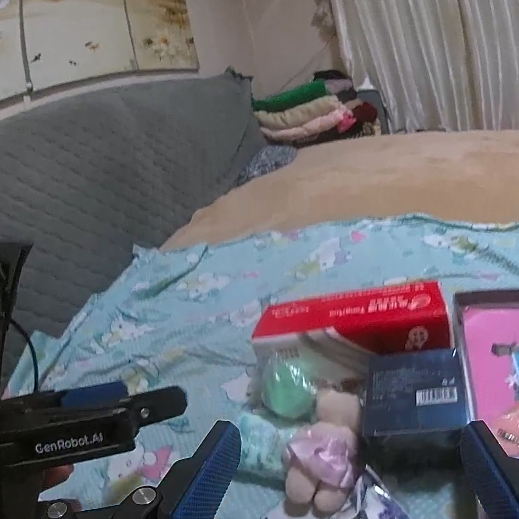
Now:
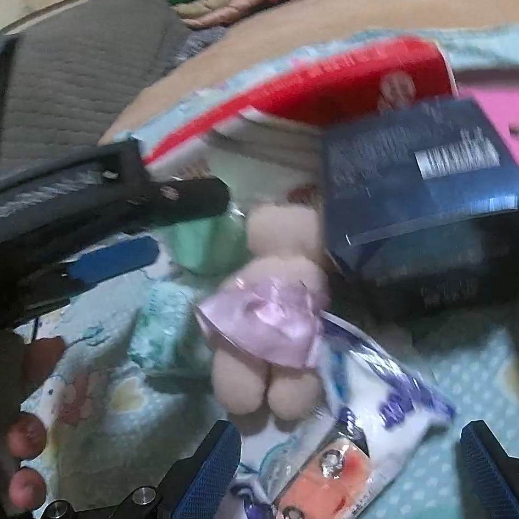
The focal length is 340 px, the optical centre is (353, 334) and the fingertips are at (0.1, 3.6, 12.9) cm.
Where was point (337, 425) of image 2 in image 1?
[357, 516]
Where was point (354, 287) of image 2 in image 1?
[371, 449]
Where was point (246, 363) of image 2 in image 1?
[308, 477]
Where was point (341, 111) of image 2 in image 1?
[383, 343]
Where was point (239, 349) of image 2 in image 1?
[306, 469]
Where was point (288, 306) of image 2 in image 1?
[335, 453]
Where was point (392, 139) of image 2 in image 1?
[407, 376]
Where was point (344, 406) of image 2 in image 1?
[362, 509]
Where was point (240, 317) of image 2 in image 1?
[312, 454]
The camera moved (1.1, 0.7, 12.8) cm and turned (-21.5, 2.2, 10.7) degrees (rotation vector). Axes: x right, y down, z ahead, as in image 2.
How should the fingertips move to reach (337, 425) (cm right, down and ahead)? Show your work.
Same point in image 1: (357, 516)
Lens distortion: too large to triangulate
Estimated depth ≈ 11.0 cm
Right of the camera = (x - centre x) × depth / focal length = (337 - 353) × 11.0 / 340 = -0.5 cm
Down from the camera = (y - centre y) × depth / focal length = (425 - 334) × 11.0 / 340 = 2.9 cm
From the fingertips = (right, down, depth) - fingertips = (-0.5, 2.9, 11.0) - (0.1, 3.6, 12.9) = (-0.6, -0.7, -1.9) cm
Between the fingers? maybe
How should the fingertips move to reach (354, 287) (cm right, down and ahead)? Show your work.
Same point in image 1: (371, 449)
Lens distortion: too large to triangulate
Estimated depth ≈ 13.3 cm
Right of the camera = (x - centre x) × depth / focal length = (354 - 353) × 13.3 / 340 = 0.0 cm
Down from the camera = (y - centre y) × depth / focal length = (287 - 334) × 13.3 / 340 = -1.8 cm
From the fingertips = (right, down, depth) - fingertips = (0.0, -1.8, 13.3) - (0.1, 3.6, 12.9) = (-0.1, -5.4, 0.4) cm
Between the fingers? no
